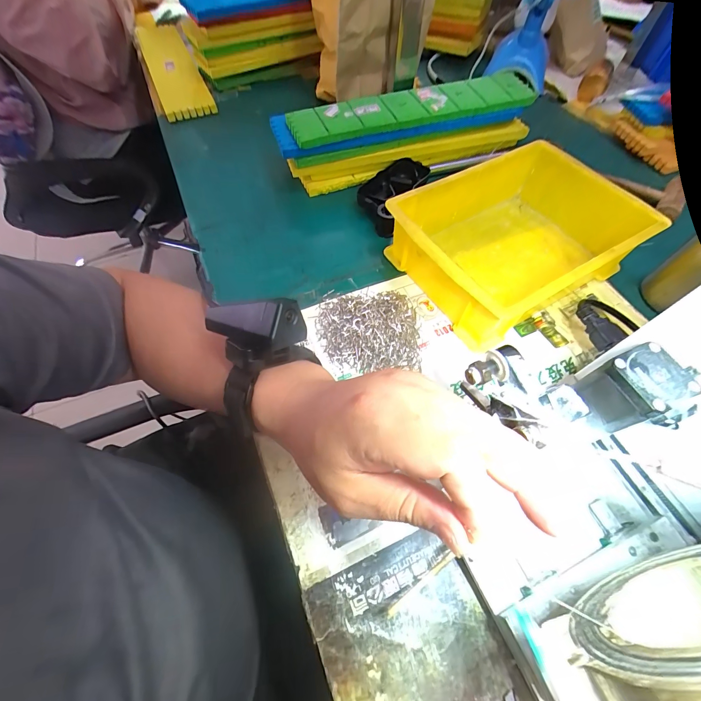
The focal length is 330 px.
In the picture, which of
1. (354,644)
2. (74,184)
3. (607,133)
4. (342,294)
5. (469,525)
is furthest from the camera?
(74,184)

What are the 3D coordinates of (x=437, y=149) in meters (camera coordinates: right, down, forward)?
(0.124, -0.286, 0.470)

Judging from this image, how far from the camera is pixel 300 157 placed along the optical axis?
16.53 inches

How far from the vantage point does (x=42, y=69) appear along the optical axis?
2.332 feet

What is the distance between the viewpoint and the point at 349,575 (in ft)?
0.81

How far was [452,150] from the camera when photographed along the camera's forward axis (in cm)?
48.1

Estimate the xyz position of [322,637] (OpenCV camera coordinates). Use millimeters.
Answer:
(-19, 199, 228)

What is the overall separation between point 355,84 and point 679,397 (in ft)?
1.88

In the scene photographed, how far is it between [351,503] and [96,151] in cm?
106.5

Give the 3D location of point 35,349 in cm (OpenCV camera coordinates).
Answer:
(-21.5, -0.1, 22.5)

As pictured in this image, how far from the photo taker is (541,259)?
0.40 m

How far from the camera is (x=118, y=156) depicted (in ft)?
2.72

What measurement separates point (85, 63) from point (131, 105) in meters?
0.14

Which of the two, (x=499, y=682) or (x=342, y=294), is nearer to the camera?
(x=499, y=682)

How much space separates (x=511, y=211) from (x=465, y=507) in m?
0.43

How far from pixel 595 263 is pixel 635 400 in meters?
0.16

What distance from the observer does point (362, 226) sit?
0.42m

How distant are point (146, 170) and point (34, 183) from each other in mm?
277

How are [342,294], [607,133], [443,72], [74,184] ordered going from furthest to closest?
1. [74,184]
2. [443,72]
3. [607,133]
4. [342,294]

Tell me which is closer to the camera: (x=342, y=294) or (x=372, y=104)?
(x=342, y=294)

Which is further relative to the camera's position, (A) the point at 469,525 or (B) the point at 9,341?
(B) the point at 9,341

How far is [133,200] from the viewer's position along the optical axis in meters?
0.88

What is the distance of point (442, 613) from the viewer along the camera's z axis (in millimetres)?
234
